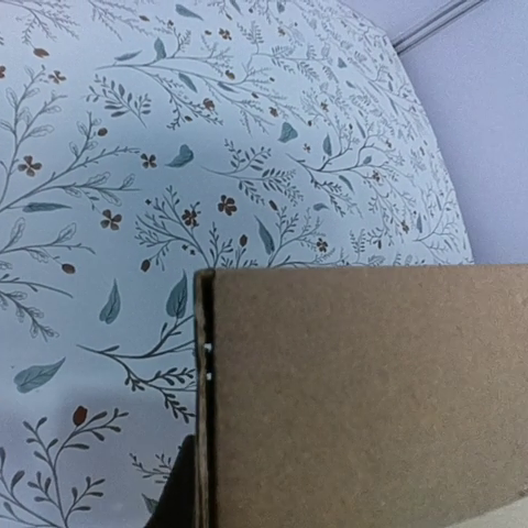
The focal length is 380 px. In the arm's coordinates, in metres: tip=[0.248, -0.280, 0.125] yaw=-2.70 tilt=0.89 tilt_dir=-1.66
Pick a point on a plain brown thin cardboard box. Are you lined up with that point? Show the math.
Plain brown thin cardboard box: pixel (373, 396)
Spot straight below the gripper: (213, 452)
Error right in the image: about -0.004 m
Error up in the image: about 0.018 m
Image right, in the arm's axes = (cos(yaw), sin(yaw)) = (cos(-2.70), sin(-2.70)) = (-0.904, -0.427)
Image up, in the arm's axes = (-sin(yaw), cos(yaw)) = (0.427, -0.904)
Move = error right * image right + error up * image up = -0.004 * (-0.904, -0.427) + 0.018 * (0.427, -0.904) = (0.011, -0.015) m
Goal = tip + move = (0.248, -0.280) + (0.011, -0.015) = (0.259, -0.295) m
Distance to move = sqrt(0.011^2 + (-0.015)^2) = 0.019 m
Lined up (within 0.02 m)? 0.019 < 0.02, so yes
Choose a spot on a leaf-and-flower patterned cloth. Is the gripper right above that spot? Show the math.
Leaf-and-flower patterned cloth: pixel (69, 154)
Spot straight below the gripper: (213, 452)
Error right in the image: about -0.031 m
Error up in the image: about 0.154 m
Image right, in the arm's axes = (cos(yaw), sin(yaw)) = (cos(-2.70), sin(-2.70)) = (-0.904, -0.427)
Image up, in the arm's axes = (-sin(yaw), cos(yaw)) = (0.427, -0.904)
Move = error right * image right + error up * image up = -0.031 * (-0.904, -0.427) + 0.154 * (0.427, -0.904) = (0.094, -0.126) m
Goal = tip + move = (0.248, -0.280) + (0.094, -0.126) = (0.342, -0.406) m
Distance to move = sqrt(0.094^2 + (-0.126)^2) = 0.157 m
Lined up (within 0.02 m)? 0.157 >= 0.02, so no
